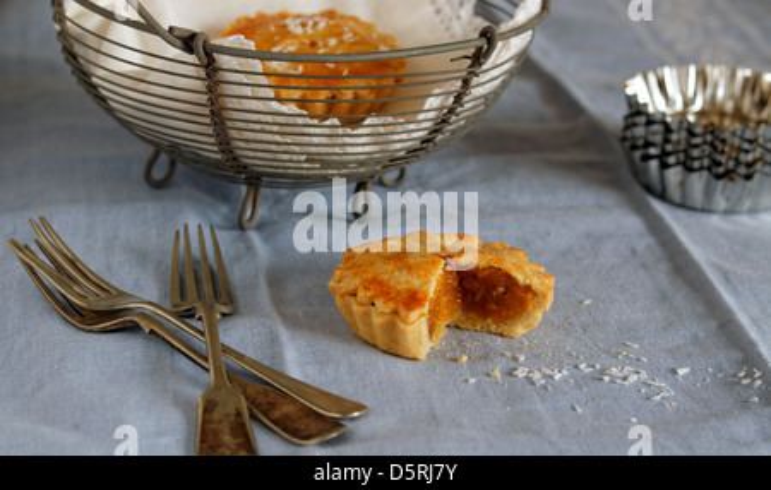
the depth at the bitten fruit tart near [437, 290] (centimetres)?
47.9 centimetres
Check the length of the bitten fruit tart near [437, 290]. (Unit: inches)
3.1 inches
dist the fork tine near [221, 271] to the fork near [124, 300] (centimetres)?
4.9 centimetres
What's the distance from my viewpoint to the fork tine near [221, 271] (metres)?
0.515 metres
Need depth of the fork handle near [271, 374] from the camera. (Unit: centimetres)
45.3 centimetres
